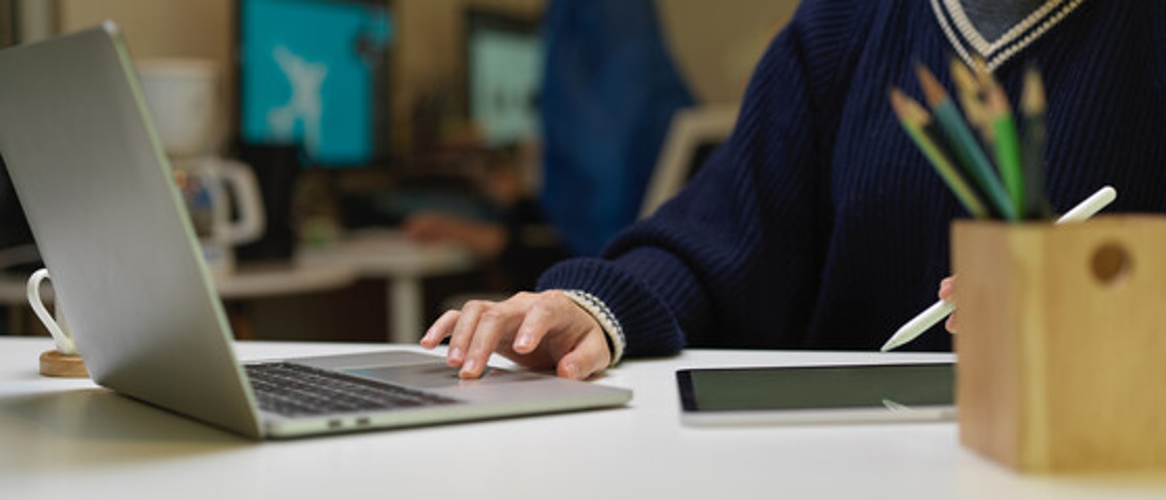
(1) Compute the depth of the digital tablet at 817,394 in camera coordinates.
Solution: Estimated at 127.7 centimeters.
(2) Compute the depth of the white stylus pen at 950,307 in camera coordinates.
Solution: Estimated at 133.0 centimeters.
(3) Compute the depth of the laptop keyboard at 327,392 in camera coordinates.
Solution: Estimated at 129.6 centimeters.
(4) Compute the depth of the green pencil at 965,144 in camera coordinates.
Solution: Estimated at 103.4 centimeters.
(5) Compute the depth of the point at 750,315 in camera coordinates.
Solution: Estimated at 184.7 centimeters.
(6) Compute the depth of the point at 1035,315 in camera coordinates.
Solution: Estimated at 104.6 centimeters.
